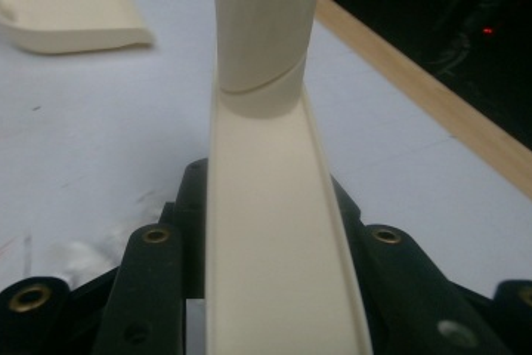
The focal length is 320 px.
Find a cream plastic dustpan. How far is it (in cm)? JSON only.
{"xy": [84, 33], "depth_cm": 22.1}
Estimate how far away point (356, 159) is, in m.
0.210
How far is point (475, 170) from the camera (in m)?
0.222
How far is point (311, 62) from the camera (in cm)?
27.8
